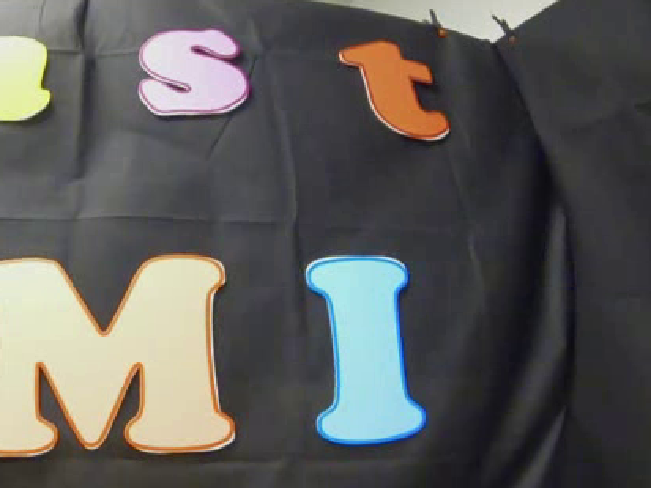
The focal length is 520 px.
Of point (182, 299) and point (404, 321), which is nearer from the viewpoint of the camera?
point (182, 299)

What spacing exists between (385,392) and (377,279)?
194mm

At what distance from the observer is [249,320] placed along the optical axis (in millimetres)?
718

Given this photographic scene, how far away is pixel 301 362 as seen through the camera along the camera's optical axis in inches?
28.17

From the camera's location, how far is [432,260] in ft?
2.774

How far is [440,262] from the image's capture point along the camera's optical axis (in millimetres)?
849

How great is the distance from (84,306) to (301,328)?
31.7cm

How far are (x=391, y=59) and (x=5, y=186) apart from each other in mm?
816

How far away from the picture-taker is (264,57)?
3.063 ft

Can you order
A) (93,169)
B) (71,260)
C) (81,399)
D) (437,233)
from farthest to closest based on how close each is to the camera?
1. (437,233)
2. (93,169)
3. (71,260)
4. (81,399)

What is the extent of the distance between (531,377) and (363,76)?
68.4cm

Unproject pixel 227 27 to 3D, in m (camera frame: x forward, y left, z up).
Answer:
(0.947, 0.141, 0.506)

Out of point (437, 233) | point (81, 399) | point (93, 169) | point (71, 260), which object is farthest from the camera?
point (437, 233)

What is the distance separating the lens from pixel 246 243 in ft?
2.517

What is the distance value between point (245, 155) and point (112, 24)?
0.431m

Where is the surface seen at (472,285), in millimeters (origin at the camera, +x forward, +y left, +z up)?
(849, -257, -64)

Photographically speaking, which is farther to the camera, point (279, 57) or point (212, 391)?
point (279, 57)

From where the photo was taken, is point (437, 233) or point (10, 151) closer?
point (10, 151)

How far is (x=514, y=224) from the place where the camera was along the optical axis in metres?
0.928

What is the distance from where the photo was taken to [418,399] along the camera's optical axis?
74.8 cm

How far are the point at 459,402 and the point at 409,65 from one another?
2.445 ft

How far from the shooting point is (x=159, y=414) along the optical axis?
0.615 m

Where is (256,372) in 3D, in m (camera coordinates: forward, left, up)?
(0.689, 0.095, -0.204)
